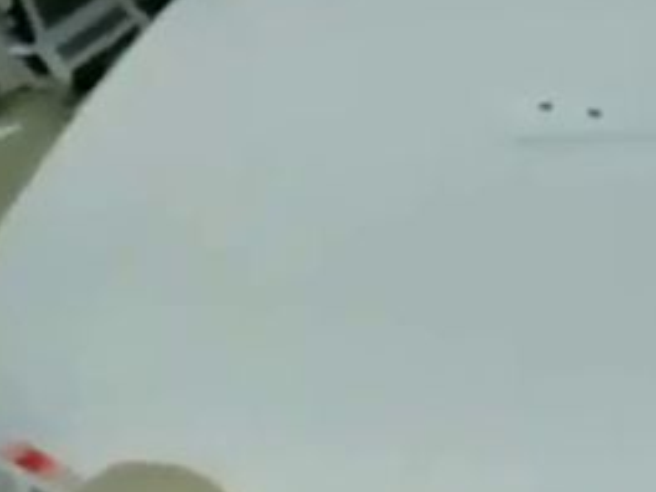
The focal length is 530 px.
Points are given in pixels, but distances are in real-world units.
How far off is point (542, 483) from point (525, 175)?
0.574ft

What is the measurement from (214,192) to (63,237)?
0.136m

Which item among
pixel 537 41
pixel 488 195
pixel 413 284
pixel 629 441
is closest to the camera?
pixel 629 441

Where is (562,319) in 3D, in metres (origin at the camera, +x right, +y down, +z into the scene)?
(0.108, 0.030, 0.222)

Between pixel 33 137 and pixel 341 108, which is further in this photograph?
pixel 33 137

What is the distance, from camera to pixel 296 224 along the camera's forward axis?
1.021 feet

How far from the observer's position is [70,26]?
6.080 feet

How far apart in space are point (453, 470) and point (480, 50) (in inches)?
12.96

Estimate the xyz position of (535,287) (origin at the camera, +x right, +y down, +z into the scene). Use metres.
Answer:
(0.099, 0.017, 0.238)

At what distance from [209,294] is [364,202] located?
4.08 inches

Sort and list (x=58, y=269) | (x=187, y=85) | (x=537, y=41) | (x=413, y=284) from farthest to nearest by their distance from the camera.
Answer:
(x=187, y=85)
(x=537, y=41)
(x=58, y=269)
(x=413, y=284)

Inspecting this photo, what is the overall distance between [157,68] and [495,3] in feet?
1.223

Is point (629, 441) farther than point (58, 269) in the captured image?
No

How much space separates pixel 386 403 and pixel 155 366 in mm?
128

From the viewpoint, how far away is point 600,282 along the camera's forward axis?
23.0cm

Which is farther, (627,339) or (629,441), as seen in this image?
(627,339)

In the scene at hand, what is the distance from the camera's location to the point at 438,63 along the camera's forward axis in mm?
397

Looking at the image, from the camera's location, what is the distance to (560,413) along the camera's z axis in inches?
7.62

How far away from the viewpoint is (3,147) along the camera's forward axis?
8.551 feet

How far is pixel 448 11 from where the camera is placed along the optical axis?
0.462 m

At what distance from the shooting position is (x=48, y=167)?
484mm

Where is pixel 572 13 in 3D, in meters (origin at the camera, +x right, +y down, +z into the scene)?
(0.226, -0.214, 0.409)

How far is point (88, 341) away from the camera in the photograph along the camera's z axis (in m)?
0.293
